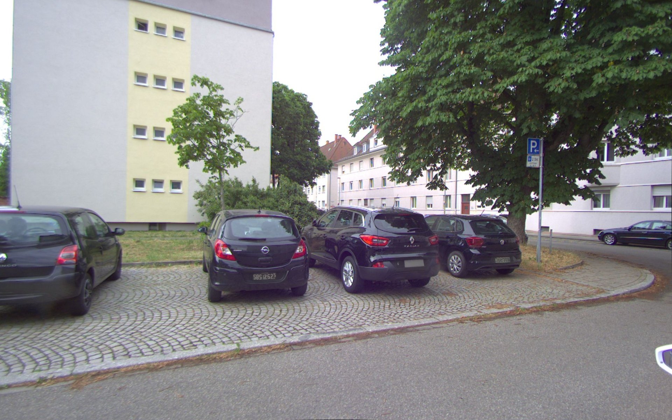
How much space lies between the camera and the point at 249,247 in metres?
5.50

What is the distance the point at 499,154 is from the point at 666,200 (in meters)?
16.9

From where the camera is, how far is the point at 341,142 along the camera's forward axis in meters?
73.5

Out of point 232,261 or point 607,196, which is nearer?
point 232,261

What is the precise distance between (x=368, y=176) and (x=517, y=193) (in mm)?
42349

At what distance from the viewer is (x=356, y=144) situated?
59199 mm

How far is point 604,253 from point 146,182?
71.8 feet

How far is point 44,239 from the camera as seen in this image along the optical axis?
14.7 ft

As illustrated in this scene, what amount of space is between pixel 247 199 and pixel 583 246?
648 inches

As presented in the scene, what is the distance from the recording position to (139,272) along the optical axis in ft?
24.5

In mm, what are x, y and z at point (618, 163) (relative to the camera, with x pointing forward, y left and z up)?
(22995, -18675, 3107)

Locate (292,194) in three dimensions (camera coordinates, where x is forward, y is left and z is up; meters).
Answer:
(19.15, 2.59, 0.96)

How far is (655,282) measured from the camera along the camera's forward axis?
8.15 metres

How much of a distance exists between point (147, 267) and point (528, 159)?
32.9 ft

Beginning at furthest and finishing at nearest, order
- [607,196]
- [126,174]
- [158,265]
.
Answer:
[607,196] > [126,174] > [158,265]

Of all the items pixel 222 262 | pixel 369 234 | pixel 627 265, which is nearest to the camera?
pixel 222 262

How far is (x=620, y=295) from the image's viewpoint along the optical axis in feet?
22.5

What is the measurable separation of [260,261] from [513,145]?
10153 millimetres

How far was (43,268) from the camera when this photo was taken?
4.47 m

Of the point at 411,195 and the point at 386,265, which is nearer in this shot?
the point at 386,265

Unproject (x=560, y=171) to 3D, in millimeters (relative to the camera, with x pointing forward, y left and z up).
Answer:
(11293, -7275, 1298)

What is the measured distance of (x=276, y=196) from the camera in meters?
19.4

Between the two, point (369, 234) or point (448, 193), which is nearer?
point (369, 234)
